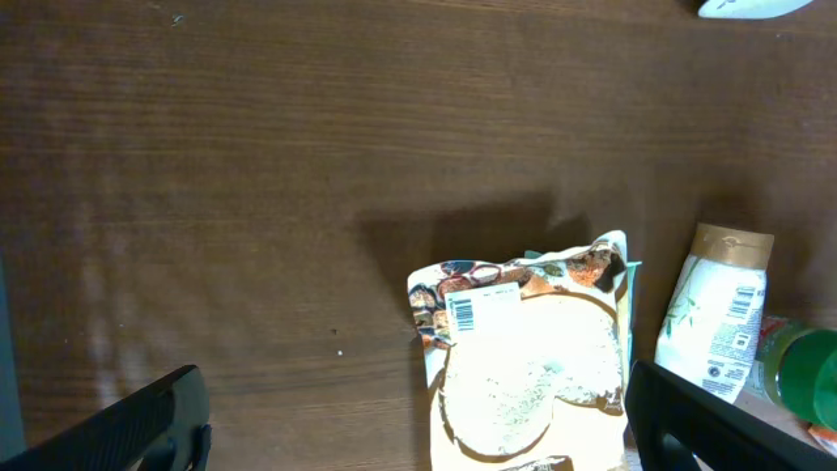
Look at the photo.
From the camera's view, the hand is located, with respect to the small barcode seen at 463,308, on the left.
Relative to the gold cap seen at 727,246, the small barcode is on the left in the image.
